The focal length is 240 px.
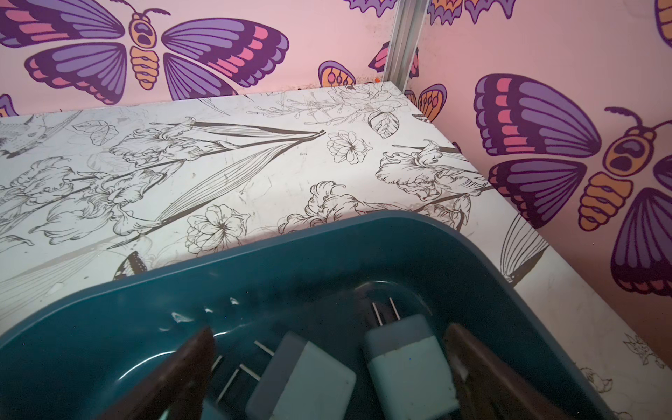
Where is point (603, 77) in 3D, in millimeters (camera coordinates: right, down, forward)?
(235, -103, 202)

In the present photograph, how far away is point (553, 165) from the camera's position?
25.3 centimetres

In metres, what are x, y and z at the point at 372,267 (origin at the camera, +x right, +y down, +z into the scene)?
(0.032, 0.043, 0.178)

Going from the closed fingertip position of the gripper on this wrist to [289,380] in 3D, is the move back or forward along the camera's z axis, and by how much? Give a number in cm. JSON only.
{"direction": "forward", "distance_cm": 3.2}

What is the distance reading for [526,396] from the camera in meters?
0.061

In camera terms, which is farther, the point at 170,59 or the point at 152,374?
the point at 170,59

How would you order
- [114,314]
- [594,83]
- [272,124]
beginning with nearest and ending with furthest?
[114,314] < [594,83] < [272,124]

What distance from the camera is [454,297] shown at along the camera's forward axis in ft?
0.512

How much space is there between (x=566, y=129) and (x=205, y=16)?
46.5cm

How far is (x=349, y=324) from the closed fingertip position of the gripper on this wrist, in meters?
0.082

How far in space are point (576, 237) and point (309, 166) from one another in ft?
0.962

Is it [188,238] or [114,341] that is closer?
[114,341]

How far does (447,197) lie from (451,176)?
3.7 cm

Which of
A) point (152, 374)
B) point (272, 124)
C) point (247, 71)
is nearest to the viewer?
point (152, 374)

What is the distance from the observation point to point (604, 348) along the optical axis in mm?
175

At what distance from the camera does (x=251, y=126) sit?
13.13 inches

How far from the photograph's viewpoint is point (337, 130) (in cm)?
34.0

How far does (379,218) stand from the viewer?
0.493 ft

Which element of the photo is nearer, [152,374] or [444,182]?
[152,374]

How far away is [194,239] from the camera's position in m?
0.214

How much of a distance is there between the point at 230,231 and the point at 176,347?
0.306 feet

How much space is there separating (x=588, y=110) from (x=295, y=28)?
0.386 m

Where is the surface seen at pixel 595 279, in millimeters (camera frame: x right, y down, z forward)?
(262, 68, 233)

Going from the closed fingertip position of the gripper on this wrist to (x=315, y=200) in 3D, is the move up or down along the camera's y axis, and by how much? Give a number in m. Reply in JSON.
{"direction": "up", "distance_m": 0.056}

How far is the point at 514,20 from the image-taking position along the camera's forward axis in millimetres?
264

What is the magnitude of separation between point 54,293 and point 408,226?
0.868 ft

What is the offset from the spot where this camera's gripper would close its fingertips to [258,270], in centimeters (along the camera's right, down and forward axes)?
(-4.4, -1.5, 4.7)
